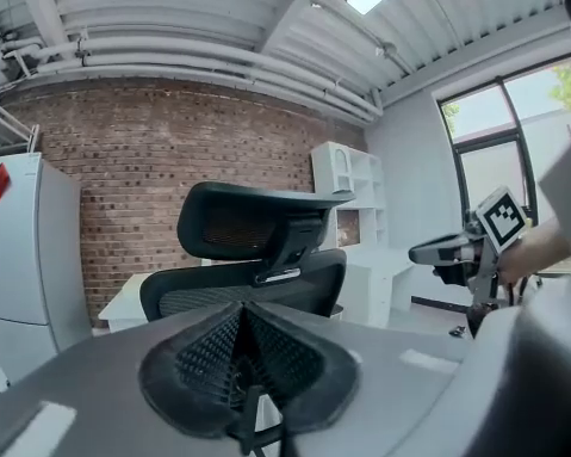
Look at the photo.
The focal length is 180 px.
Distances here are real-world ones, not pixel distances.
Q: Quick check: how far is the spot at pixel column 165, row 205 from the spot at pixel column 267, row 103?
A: Approx. 1.53 metres
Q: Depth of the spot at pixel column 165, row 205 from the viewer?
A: Approx. 1.19 metres
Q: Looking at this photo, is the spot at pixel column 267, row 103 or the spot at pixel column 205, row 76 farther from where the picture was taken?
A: The spot at pixel column 267, row 103
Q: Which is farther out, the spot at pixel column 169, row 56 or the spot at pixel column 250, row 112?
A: The spot at pixel column 250, row 112
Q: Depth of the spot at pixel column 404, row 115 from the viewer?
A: Approx. 2.10 metres
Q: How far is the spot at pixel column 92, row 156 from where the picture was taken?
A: Approx. 0.84 metres
